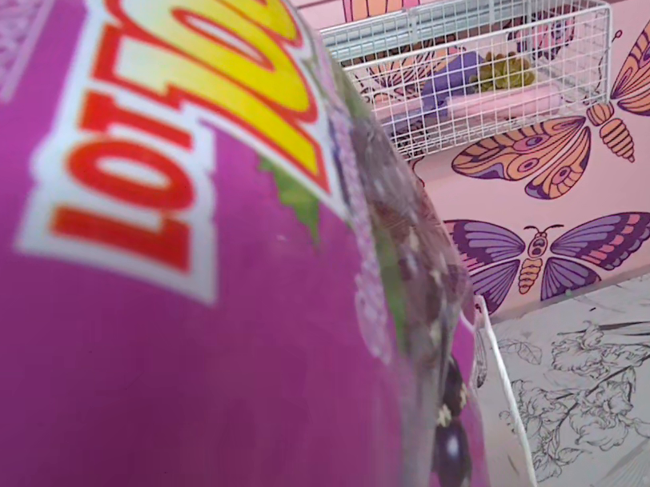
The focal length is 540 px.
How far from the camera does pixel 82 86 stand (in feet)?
0.22

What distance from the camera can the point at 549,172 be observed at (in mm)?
691

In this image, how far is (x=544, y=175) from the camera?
0.69m

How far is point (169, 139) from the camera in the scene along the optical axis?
6.6 cm

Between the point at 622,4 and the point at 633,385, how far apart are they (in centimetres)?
42.9

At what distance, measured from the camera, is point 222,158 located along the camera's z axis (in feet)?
0.22

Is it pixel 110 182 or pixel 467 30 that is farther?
pixel 467 30

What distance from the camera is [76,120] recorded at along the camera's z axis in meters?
0.07

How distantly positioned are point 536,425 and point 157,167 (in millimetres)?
618

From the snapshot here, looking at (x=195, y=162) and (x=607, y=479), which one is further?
(x=607, y=479)

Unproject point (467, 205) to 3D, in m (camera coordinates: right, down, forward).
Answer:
(0.188, -0.047, 0.692)

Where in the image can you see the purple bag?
(14,339)

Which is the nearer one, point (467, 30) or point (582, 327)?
point (467, 30)

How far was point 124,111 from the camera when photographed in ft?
0.22

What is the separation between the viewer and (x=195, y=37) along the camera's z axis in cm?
7.7

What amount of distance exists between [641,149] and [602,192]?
75 millimetres

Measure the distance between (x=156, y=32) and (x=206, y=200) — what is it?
0.086ft

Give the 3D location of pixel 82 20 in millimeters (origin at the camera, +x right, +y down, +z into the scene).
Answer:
(-31, -28, 74)
